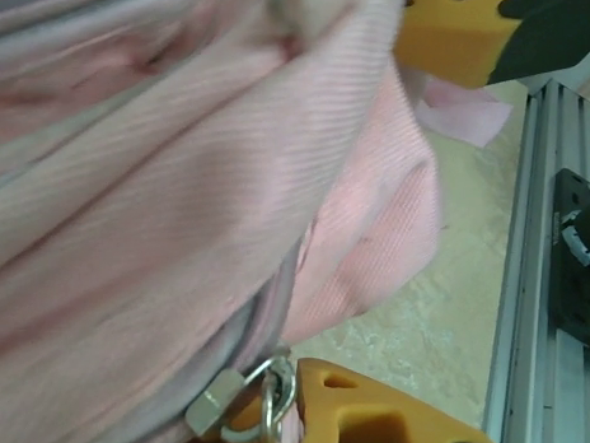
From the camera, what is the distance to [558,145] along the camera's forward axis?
539 millimetres

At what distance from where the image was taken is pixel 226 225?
0.06m

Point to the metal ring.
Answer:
(271, 391)

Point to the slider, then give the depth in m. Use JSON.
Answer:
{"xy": [209, 406], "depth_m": 0.063}

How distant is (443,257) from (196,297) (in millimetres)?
320

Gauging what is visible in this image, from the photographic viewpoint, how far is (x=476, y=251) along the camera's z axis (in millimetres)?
377

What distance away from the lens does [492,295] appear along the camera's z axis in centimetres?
35.5

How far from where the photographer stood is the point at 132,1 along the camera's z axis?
0.07 m

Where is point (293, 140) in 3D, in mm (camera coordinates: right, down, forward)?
(0, -10, 61)

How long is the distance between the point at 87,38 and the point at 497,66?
0.10 metres

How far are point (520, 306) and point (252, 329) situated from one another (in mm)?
341

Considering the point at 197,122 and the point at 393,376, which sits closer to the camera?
the point at 197,122

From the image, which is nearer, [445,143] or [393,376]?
[393,376]

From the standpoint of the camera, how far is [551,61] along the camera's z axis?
0.13 meters

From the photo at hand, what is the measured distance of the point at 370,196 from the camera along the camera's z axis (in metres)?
0.08

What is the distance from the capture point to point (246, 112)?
0.195ft

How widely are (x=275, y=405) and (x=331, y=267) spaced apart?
1.11 inches

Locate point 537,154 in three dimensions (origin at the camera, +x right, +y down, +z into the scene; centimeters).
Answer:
(24.6, -6.8, 50.9)
